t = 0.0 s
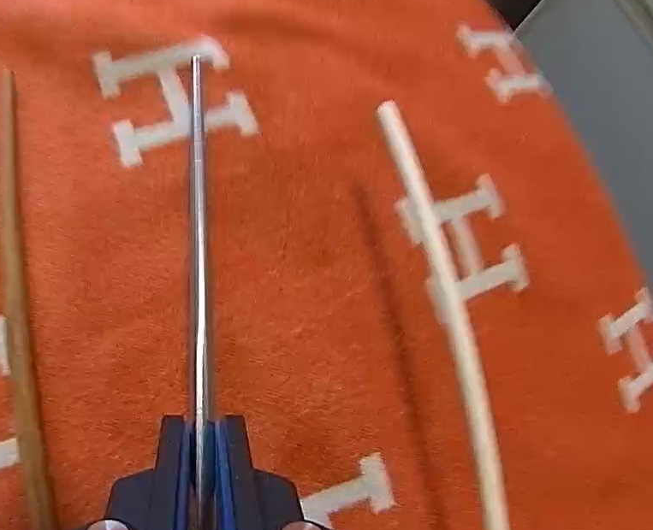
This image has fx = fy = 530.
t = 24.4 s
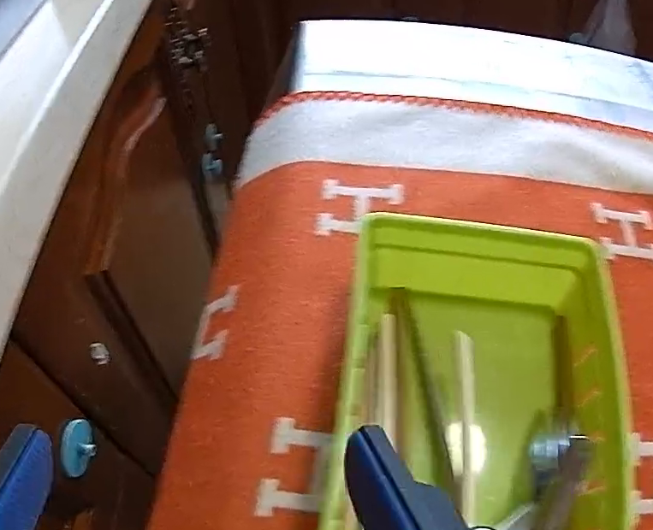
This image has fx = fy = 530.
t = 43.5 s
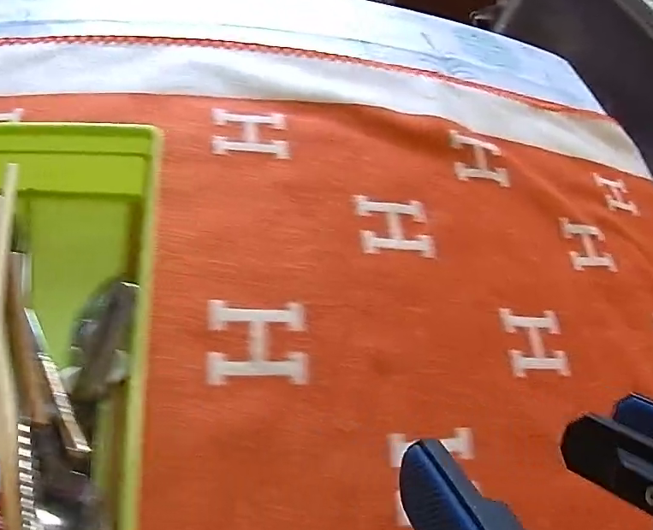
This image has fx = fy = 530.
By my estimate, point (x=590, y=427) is 14 cm from the camera.
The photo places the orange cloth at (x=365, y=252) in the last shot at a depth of 30 cm.
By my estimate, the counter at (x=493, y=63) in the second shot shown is 42 cm from the camera.
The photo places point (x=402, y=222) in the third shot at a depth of 32 cm.
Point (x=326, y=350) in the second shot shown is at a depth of 25 cm.
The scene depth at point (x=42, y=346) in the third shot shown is 19 cm.
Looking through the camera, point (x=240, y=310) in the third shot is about 26 cm away.
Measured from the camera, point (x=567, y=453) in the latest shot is 15 cm away.
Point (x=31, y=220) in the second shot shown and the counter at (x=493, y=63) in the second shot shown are 38 cm apart.
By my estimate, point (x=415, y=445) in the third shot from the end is 15 cm from the camera.
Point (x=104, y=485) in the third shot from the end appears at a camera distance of 11 cm.
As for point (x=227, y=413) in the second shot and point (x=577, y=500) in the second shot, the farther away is point (x=227, y=413) in the second shot.
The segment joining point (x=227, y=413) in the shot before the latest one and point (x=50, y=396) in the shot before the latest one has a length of 11 cm.
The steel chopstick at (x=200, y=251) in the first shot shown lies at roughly 14 cm from the camera.
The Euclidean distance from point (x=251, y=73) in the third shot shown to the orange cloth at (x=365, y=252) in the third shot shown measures 17 cm.
